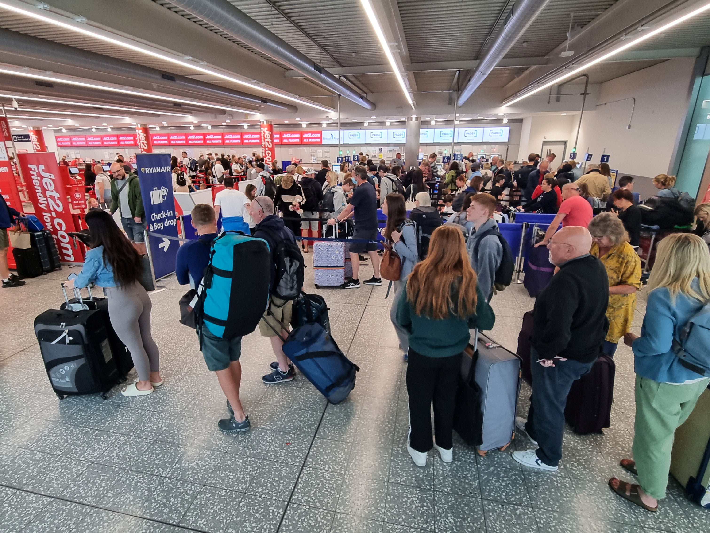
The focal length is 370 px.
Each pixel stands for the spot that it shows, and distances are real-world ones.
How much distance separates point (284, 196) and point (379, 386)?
15.5 ft

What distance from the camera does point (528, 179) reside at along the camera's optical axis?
355 inches

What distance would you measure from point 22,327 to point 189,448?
326cm

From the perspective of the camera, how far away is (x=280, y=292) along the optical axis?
2.78 m

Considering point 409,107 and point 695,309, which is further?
point 409,107

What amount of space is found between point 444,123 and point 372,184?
1540cm

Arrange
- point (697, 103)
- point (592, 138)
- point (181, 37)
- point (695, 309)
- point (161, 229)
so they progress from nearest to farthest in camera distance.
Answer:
point (695, 309)
point (161, 229)
point (181, 37)
point (697, 103)
point (592, 138)

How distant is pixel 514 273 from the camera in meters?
5.88

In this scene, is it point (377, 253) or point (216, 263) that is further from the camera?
point (377, 253)

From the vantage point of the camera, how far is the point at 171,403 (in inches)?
113

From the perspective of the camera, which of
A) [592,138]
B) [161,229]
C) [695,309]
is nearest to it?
[695,309]

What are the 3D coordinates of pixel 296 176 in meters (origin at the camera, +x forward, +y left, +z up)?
(8.01, 1.32, 1.97)

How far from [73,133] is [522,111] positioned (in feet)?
96.2

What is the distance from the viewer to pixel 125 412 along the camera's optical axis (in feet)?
9.07

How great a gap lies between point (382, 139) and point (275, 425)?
18.9 metres

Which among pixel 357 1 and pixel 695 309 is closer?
pixel 695 309

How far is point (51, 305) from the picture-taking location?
15.2ft

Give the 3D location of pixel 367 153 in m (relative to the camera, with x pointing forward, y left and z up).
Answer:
(19.99, -0.58, 6.11)

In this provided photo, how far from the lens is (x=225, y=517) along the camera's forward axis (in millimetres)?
1992

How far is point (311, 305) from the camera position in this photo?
290 centimetres

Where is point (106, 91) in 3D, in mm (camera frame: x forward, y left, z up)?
(12297, 8815, 6168)

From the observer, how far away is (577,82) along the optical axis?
610 inches

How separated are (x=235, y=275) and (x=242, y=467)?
1248 millimetres
